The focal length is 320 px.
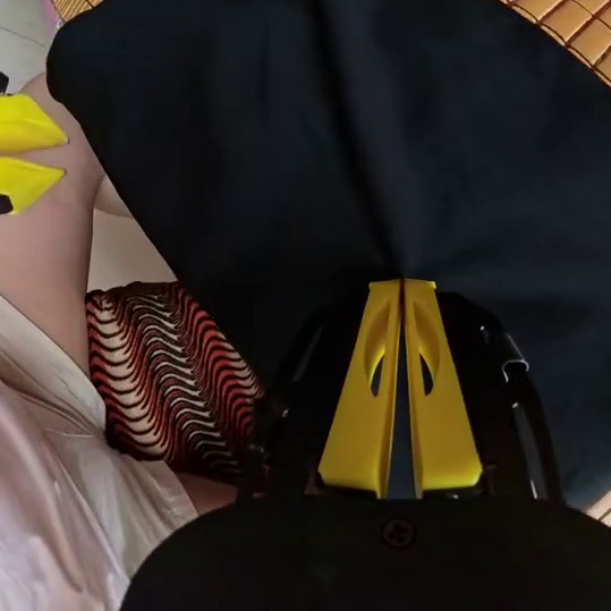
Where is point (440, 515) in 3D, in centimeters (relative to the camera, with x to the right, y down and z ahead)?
(2.0, 3.6, 4.5)

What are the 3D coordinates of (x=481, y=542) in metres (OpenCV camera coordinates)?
(0.025, 0.040, 0.039)

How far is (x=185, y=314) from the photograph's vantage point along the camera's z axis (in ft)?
1.424

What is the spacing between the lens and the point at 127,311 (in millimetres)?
372

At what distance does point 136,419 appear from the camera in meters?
0.340

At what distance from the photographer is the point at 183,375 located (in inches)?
15.45

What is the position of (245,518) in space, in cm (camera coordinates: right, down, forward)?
(-1.4, 3.9, 5.4)

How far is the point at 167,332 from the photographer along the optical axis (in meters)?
0.400

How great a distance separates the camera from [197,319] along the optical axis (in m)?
0.445

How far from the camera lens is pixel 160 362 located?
1.232 ft

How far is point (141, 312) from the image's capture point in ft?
1.260

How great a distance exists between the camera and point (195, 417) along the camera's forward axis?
1.266 feet
